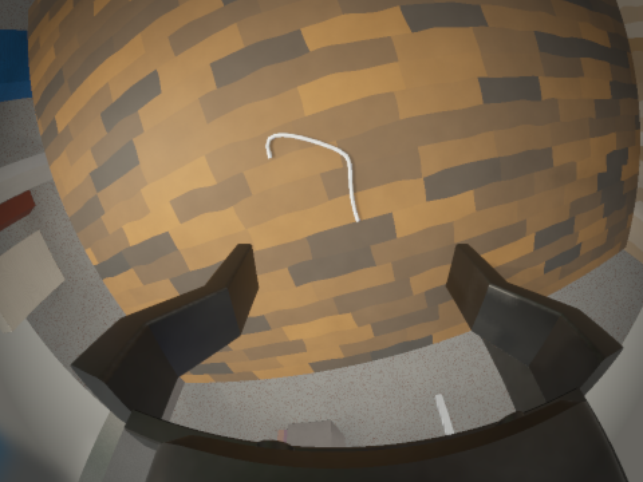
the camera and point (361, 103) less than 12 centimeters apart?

No

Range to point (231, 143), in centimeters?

31.1 centimeters

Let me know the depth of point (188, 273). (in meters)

0.403 meters

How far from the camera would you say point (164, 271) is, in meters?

0.402 meters

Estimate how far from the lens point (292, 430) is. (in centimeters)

194.3 centimeters

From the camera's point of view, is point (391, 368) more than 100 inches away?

No

